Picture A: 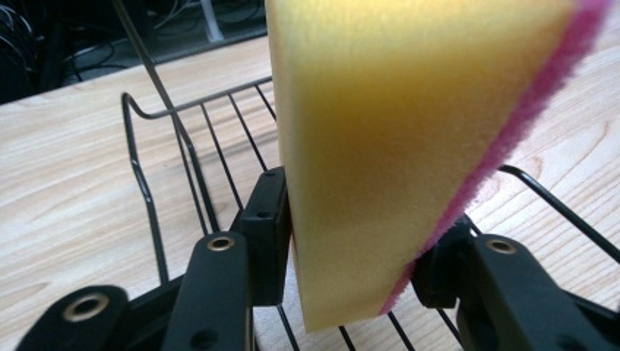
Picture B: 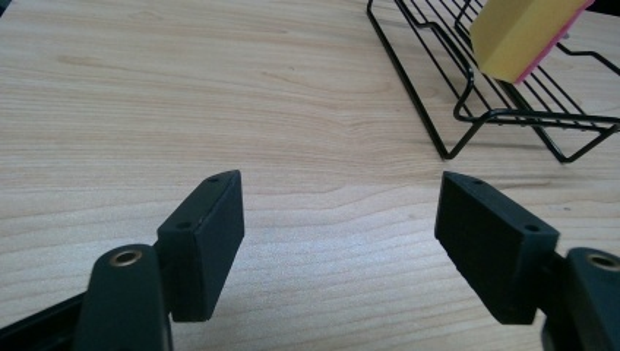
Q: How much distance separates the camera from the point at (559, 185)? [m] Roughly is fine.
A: Approximately 0.22m
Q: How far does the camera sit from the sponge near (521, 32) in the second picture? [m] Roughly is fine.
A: Approximately 0.19m
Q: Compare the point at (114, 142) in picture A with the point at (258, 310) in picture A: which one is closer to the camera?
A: The point at (258, 310) in picture A
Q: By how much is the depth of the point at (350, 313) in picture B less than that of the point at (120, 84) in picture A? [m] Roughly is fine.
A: 0.13m
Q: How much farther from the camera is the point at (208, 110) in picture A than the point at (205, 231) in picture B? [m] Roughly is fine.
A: 0.17m
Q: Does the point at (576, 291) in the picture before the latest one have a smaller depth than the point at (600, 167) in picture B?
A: Yep
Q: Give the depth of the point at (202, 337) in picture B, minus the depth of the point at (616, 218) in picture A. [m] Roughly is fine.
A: -0.05m
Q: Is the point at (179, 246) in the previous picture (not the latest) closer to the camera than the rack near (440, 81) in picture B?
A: Yep
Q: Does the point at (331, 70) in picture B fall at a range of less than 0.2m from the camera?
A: Nope
